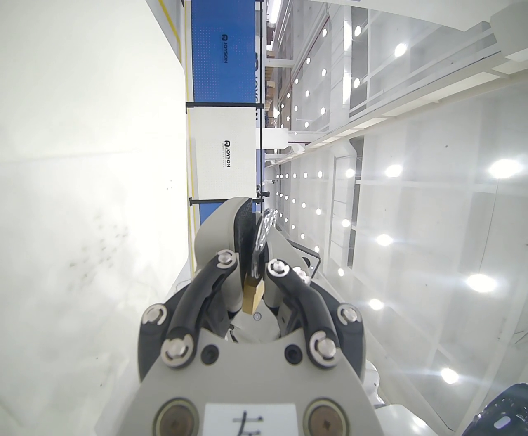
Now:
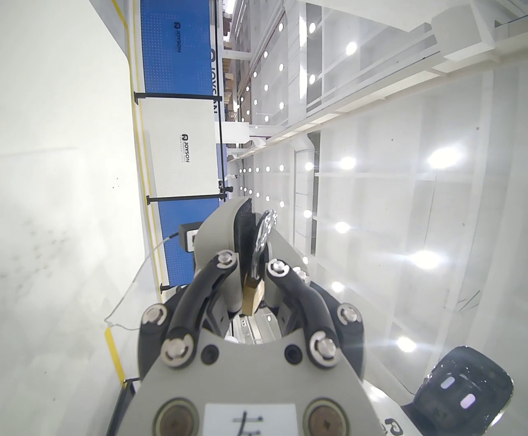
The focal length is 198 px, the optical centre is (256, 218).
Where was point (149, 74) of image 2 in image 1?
[198, 85]
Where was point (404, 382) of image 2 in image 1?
[442, 416]
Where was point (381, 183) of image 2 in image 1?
[433, 193]
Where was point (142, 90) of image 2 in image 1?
[191, 99]
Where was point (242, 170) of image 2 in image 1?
[279, 175]
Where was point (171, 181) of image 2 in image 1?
[212, 184]
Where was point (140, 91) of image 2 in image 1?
[189, 101]
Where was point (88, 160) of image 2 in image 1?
[148, 164]
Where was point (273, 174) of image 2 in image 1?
[311, 180]
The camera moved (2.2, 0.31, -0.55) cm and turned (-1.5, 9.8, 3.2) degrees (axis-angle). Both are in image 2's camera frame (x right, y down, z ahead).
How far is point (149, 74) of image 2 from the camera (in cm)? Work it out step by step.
In image 1: (198, 85)
Lens distortion: too large to triangulate
Estimated depth ≈ 238.3 cm
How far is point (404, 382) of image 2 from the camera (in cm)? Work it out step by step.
In image 1: (442, 416)
Lens distortion: too large to triangulate
Estimated depth ≈ 411.0 cm
